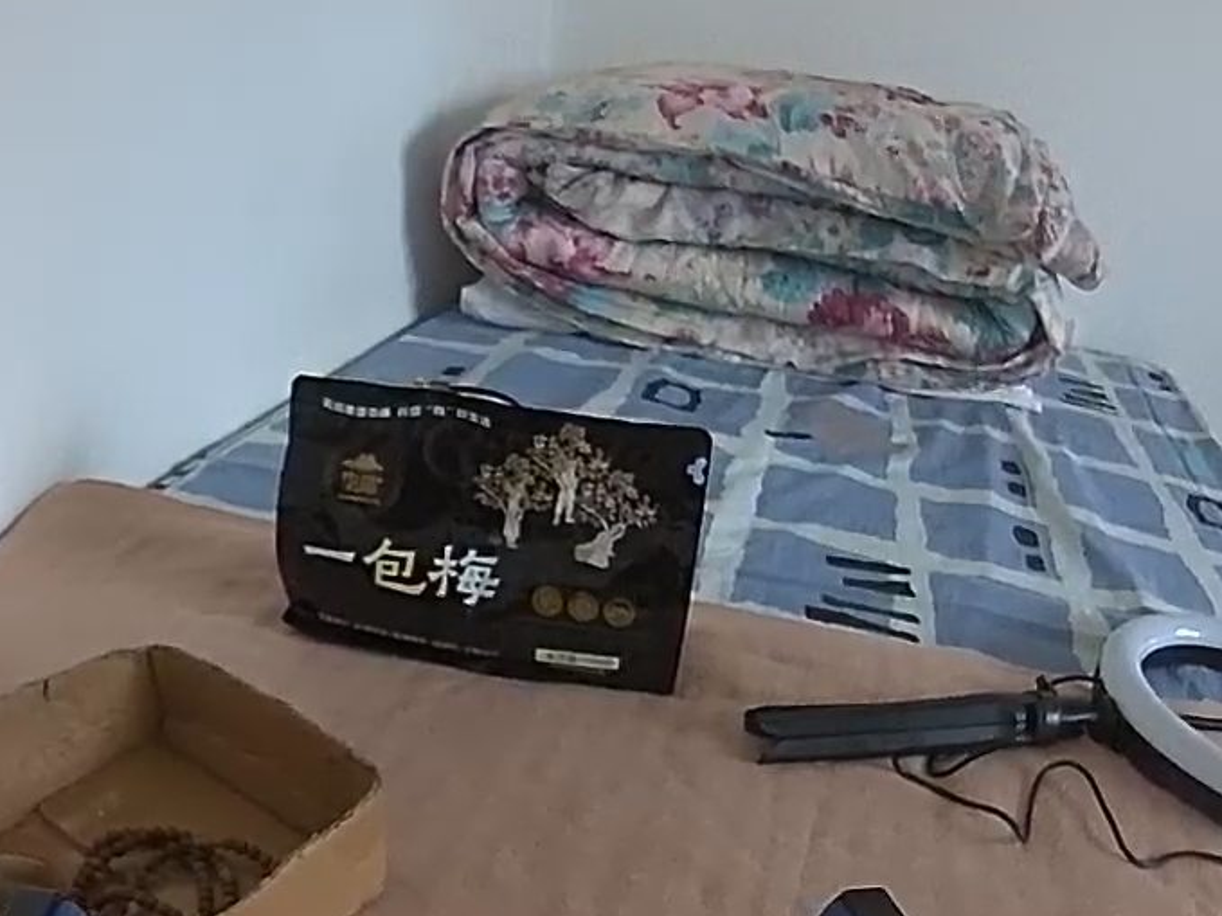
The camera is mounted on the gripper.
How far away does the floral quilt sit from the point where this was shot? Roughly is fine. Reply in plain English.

As far as I can tell, the floral quilt is 1102 millimetres from the camera.

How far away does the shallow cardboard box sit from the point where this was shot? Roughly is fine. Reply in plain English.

As far as I can tell, the shallow cardboard box is 523 millimetres from the camera.

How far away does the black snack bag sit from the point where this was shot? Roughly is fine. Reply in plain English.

As far as I can tell, the black snack bag is 598 millimetres from the camera.

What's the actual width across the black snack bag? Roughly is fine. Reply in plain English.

To fit around the black snack bag, the fingers should spread 148 millimetres.

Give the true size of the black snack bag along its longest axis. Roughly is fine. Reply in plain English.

Physically, the black snack bag is about 233 millimetres in length.

